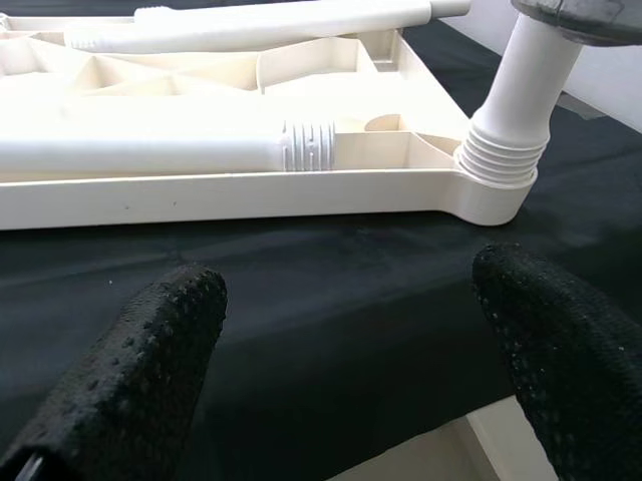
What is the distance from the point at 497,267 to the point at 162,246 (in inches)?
7.69

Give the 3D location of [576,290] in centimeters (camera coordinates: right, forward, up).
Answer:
(4.5, 7.3, -0.9)

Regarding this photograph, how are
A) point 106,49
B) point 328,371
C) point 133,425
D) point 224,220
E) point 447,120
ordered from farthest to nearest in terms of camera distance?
point 106,49, point 447,120, point 224,220, point 328,371, point 133,425

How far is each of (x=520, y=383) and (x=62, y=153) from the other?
0.25 metres

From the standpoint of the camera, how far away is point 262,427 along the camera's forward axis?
0.627 ft

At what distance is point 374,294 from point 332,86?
0.802ft

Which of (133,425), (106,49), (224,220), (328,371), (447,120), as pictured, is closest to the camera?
(133,425)

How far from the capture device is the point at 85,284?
0.21 meters

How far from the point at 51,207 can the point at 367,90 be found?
0.27 m

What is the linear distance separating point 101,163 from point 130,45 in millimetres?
221

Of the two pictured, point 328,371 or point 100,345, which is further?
point 328,371

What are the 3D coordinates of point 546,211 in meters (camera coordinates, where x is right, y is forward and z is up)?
(0.147, 0.272, 0.020)

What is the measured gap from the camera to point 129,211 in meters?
0.24

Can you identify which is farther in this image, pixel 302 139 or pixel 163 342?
pixel 302 139

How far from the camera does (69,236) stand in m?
0.24

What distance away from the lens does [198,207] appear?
239 millimetres

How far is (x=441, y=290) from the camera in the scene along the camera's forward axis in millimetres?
224

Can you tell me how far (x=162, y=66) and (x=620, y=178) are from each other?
40.0 centimetres

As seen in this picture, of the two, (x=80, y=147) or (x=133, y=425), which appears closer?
(x=133, y=425)

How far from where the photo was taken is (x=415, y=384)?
0.730 ft

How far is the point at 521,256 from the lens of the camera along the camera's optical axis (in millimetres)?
87

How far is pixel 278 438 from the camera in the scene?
0.640 ft

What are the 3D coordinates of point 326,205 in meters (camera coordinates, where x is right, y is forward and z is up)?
(0.001, 0.245, 0.021)
